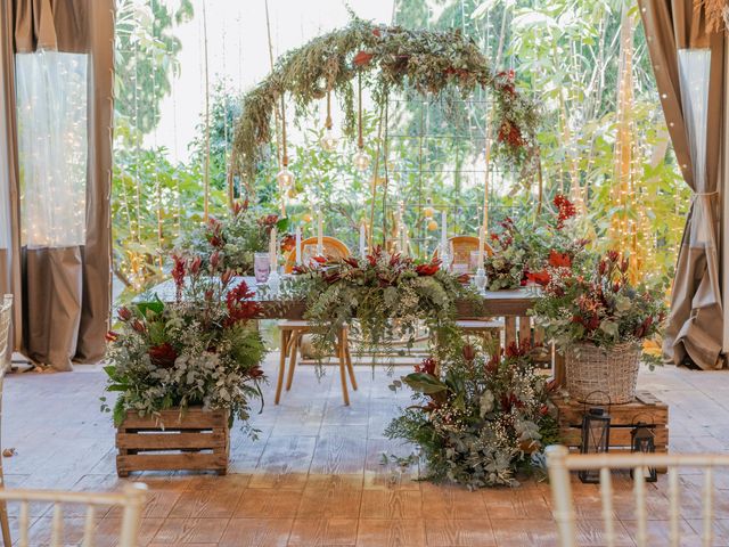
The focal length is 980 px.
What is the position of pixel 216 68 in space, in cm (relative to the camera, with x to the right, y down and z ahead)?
(-98, -136, 649)

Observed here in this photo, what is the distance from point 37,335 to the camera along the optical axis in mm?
6059

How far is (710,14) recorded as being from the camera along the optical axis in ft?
18.2

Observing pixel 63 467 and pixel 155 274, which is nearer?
pixel 63 467

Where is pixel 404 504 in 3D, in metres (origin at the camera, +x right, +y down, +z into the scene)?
(0.15, 0.88, 3.72)

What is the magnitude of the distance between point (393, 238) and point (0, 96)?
2476 mm

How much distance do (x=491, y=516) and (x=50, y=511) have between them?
1.65 m

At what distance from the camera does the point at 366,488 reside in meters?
3.90

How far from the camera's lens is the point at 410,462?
13.3 feet

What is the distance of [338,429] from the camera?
4730 mm

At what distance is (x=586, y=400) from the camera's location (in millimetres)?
3992

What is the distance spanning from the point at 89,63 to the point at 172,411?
9.49ft

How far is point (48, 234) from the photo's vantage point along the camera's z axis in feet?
19.7

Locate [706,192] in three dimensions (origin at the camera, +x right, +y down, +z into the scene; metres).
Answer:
(2.05, -0.49, 5.85)

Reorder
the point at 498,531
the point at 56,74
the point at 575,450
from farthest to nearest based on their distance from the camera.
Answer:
1. the point at 56,74
2. the point at 575,450
3. the point at 498,531

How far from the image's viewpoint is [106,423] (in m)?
4.83

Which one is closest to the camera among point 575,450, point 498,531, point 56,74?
point 498,531

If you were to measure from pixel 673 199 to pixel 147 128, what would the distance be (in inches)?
139

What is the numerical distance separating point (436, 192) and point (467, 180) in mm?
218

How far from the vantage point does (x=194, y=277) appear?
404 cm

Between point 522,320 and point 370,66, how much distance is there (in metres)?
1.54

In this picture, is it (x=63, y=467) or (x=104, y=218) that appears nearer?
(x=63, y=467)
